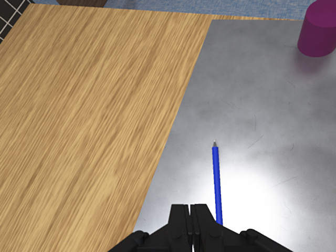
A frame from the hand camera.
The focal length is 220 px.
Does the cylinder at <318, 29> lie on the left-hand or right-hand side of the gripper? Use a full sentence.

To reach the cylinder at <318, 29>, the hand has to go right.

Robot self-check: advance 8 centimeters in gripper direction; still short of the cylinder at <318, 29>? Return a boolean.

True

